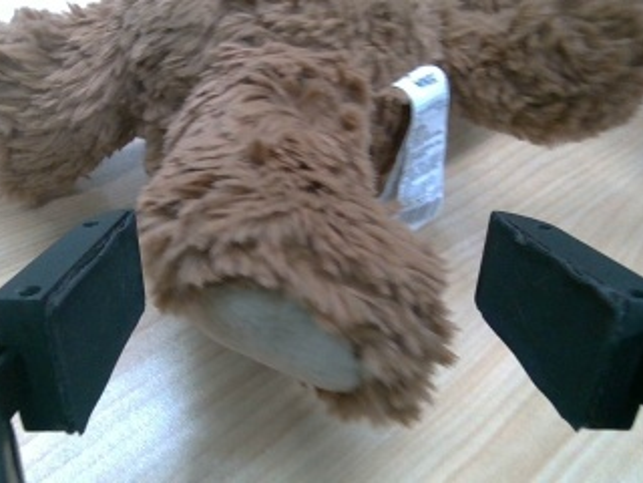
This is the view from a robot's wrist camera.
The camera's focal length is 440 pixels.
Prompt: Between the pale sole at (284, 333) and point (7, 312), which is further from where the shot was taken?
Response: the pale sole at (284, 333)

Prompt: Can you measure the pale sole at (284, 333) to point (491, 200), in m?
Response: roughly 0.187 m

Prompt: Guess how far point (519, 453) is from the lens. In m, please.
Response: roughly 0.170 m

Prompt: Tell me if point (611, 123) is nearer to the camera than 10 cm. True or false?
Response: false

